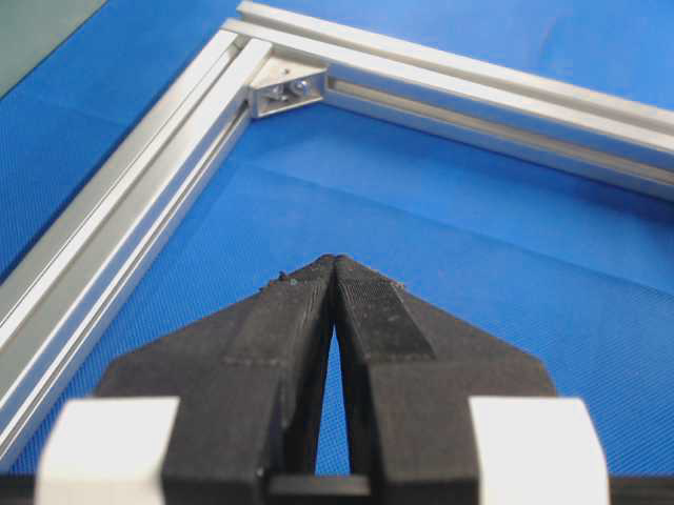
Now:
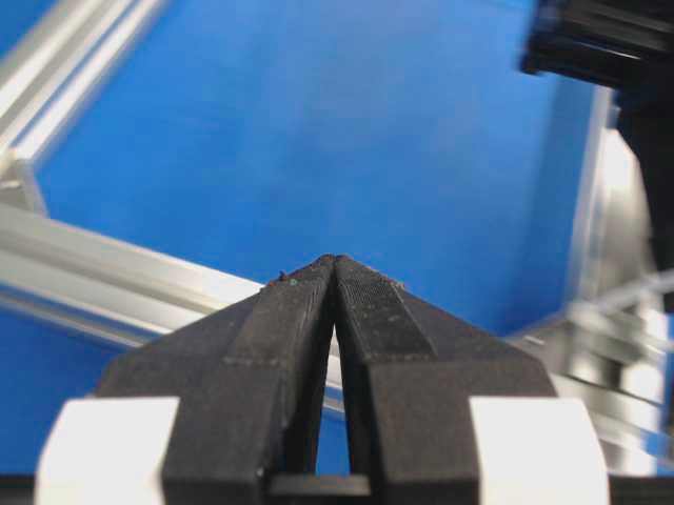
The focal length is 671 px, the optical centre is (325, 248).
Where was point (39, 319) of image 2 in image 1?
out of view
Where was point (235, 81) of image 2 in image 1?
hidden
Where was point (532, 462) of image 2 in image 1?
on the gripper
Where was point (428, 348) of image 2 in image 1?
on the gripper
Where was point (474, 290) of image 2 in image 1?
out of view
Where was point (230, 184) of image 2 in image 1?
out of view
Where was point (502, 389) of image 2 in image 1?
on the gripper
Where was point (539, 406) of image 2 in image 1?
on the gripper
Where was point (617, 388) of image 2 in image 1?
out of view
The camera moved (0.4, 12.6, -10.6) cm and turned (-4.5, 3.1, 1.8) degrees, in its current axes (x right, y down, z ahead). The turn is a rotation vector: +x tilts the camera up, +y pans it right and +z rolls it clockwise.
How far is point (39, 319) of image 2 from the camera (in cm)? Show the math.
Match in image 1: out of view, so can't triangulate
Depth by eye ≈ 25.0 cm
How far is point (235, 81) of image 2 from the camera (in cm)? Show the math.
Match in image 1: hidden, so can't triangulate
Depth by eye ≈ 33.6 cm
